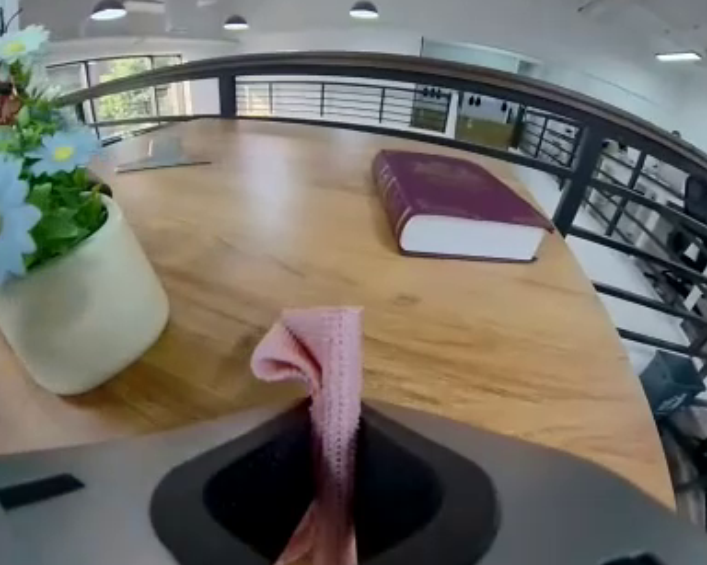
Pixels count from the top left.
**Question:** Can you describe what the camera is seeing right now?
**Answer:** The camera looks across a wooden table beside a dark metal railing, with a potted plant, a thick book and a piece of pink fabric held in the gripper. Beyond the railing is a bright indoor space with windows and ceiling lights.

**Question:** nearer the camera? the surface at <521, 91> or the surface at <339, 72>
Reply in plain English.
**Answer:** Of the surface at <521, 91> and the surface at <339, 72>, nearest the camera position is the surface at <521, 91>.

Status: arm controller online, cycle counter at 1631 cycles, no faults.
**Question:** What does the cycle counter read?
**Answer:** The cycle counter reads 1631 cycles.

**Question:** Between the pink cloth at <326, 356> and the dark red book at <455, 208>, which is further from where the shot was taken? Reply in plain English.
**Answer:** Between the dark red book at <455, 208> and the pink cloth at <326, 356>, the more distant from the lens is the dark red book.

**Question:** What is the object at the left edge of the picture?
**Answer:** A potted plant with flowers

**Question:** Which is further off, the surface at <490, 251> or the surface at <391, 118>? Reply in plain English.
**Answer:** Of the surface at <490, 251> and the surface at <391, 118>, the more distant from the viewpoint is the surface at <391, 118>.

